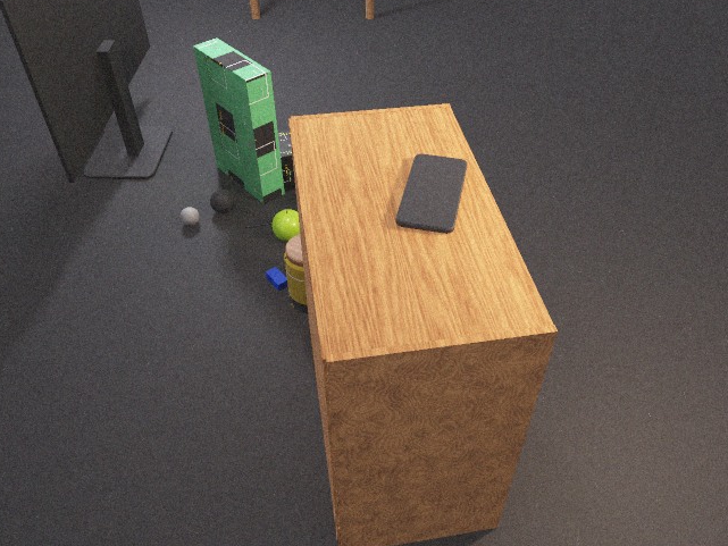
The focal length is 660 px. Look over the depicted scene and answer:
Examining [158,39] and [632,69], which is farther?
[158,39]

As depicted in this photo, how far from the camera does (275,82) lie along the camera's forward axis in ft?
6.253

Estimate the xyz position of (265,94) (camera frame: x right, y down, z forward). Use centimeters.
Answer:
(-20.0, -36.1, 134.2)

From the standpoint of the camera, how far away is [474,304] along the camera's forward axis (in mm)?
683

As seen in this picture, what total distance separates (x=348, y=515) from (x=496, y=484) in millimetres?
200

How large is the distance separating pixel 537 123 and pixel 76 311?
1.212 metres

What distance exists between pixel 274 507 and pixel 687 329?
0.823 metres

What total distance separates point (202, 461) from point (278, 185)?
676 mm

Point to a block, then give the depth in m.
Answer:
[277, 278], 1.316 m

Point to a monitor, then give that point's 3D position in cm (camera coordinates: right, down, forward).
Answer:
(82, 55), at (-58.1, -45.0, 138.0)

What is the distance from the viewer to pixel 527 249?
1399 millimetres

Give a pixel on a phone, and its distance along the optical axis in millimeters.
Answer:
[432, 194], 801 millimeters

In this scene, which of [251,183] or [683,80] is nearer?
[251,183]

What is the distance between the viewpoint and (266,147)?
1.420 metres

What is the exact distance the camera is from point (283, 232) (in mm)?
1381

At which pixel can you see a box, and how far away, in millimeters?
[241, 118], 1387 millimeters

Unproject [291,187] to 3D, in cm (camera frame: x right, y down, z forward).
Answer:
(-16.9, -19.9, 154.3)

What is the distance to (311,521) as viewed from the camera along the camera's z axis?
0.982 meters

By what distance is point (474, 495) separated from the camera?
88.4cm

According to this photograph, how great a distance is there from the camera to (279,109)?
180.1cm
